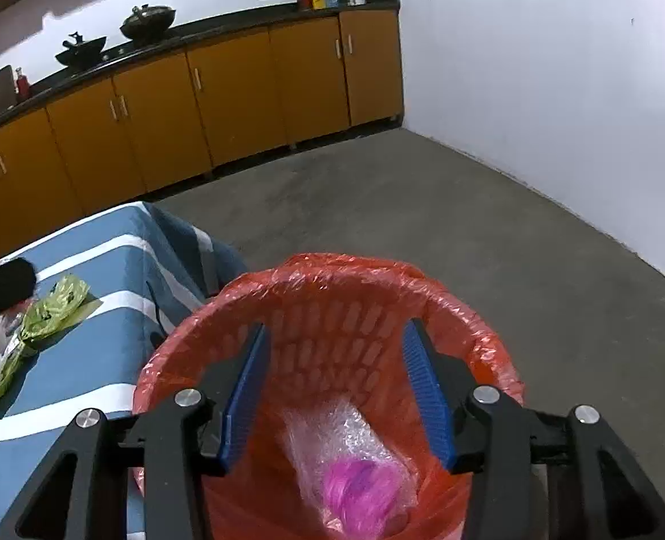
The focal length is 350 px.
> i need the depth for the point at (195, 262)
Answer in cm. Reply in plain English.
The camera is 65 cm from the point at (195, 262).
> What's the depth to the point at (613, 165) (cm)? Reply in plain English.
89 cm from the camera.
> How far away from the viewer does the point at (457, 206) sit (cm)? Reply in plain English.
The depth is 129 cm.
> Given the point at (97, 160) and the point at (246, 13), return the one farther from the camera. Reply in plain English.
The point at (246, 13) is deeper.
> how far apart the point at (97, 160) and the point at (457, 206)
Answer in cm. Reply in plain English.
They're about 166 cm apart.
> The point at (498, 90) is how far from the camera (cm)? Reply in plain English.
Estimated at 124 cm.
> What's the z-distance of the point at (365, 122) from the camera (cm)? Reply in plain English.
Around 189 cm.
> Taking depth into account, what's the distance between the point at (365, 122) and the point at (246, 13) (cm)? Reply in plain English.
~104 cm
